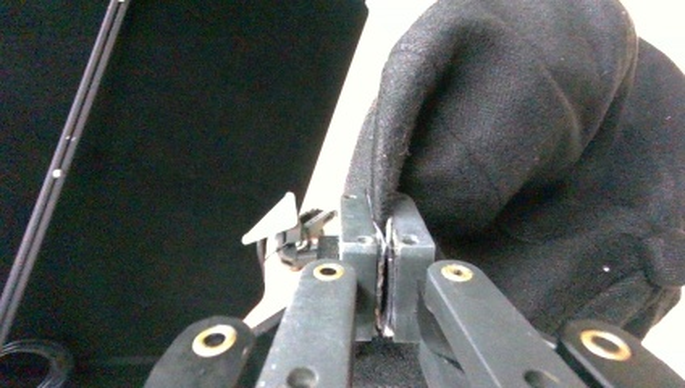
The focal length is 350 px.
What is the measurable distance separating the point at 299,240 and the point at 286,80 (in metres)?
1.068

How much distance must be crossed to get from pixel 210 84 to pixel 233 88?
0.269 ft

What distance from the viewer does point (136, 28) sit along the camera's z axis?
1.095 meters

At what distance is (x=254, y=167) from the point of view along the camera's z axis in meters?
1.444

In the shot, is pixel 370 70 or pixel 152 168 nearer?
pixel 370 70

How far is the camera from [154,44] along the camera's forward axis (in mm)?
1134

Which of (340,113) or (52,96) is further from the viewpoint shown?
(52,96)

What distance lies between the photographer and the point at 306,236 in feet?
1.718

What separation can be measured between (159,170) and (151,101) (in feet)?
0.789

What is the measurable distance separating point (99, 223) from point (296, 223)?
102.9 cm

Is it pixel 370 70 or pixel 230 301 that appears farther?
pixel 230 301

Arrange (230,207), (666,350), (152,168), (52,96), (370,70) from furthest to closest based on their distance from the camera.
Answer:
1. (230,207)
2. (152,168)
3. (52,96)
4. (370,70)
5. (666,350)

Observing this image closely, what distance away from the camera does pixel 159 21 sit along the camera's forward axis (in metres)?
1.125

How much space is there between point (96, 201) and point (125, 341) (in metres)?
0.581

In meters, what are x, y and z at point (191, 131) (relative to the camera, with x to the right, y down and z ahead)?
(-0.546, -0.225, 1.272)

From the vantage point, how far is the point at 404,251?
0.080m

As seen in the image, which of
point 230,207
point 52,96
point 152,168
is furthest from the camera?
point 230,207

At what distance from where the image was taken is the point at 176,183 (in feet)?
4.242

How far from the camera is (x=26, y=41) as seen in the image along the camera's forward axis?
3.140 ft

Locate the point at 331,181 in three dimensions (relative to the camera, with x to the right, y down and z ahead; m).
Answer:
(-0.020, -0.023, 0.700)

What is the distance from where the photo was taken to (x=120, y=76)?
1107 millimetres

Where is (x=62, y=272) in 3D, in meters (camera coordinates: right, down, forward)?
(-0.937, 0.264, 1.167)

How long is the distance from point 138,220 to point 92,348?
0.516 meters
